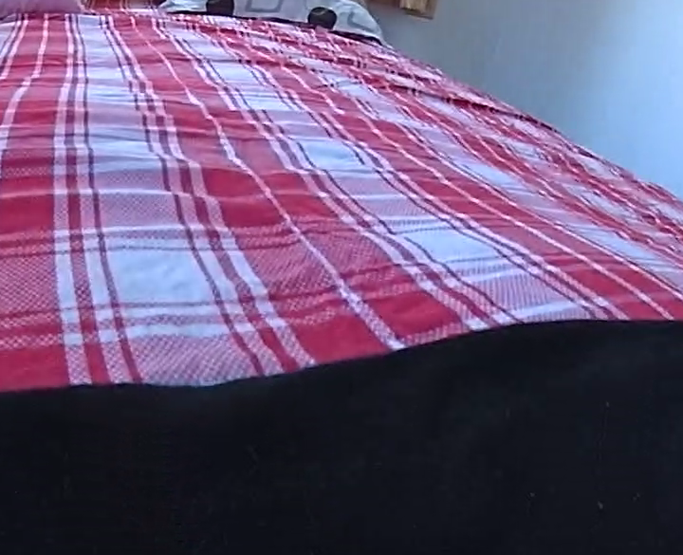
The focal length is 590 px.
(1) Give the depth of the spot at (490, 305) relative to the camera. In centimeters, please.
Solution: 26.9 cm
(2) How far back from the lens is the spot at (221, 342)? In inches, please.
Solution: 8.7 in
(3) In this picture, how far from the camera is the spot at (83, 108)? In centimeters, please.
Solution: 42.3 cm
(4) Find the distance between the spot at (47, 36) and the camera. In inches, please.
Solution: 30.9 in
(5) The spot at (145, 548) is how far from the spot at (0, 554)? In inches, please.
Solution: 1.4 in
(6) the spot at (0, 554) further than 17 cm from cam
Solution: no
